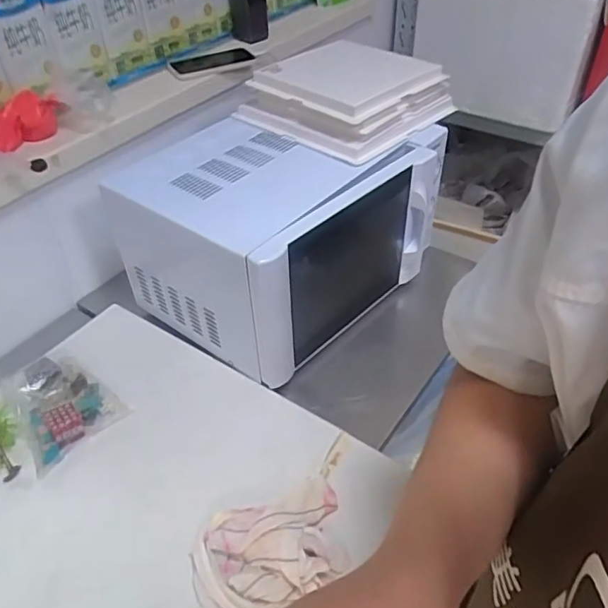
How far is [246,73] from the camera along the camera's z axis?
3.524ft

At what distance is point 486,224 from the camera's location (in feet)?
5.970

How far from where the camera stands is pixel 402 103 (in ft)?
2.830

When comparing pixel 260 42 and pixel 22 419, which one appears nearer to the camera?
pixel 22 419

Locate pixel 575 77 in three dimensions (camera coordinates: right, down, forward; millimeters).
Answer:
(644, -538, 1296)

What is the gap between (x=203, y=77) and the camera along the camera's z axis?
1.046m

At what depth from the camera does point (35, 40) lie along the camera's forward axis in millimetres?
879

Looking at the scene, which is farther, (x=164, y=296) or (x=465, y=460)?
(x=164, y=296)

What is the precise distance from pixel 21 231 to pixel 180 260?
0.896 ft

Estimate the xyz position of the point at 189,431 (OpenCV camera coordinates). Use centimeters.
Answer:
(-16.1, 18.0, 76.8)

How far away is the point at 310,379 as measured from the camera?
85.2 cm

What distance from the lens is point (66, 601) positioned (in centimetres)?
61.5

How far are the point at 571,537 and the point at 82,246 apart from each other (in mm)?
868

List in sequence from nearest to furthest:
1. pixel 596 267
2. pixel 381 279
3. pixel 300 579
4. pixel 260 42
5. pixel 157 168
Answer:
pixel 596 267
pixel 300 579
pixel 157 168
pixel 381 279
pixel 260 42

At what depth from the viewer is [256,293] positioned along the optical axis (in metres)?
0.722

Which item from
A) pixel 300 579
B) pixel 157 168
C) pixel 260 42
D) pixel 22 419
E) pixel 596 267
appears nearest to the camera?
pixel 596 267

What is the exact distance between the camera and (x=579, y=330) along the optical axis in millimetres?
276

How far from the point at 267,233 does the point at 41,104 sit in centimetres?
40.0

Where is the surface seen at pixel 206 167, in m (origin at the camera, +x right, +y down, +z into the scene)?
(-0.150, -0.210, 0.841)

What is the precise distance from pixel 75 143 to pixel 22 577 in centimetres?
63.2

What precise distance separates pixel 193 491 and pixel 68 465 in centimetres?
18.2

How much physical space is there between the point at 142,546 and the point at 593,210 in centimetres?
61.9

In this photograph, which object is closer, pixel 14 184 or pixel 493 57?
pixel 14 184
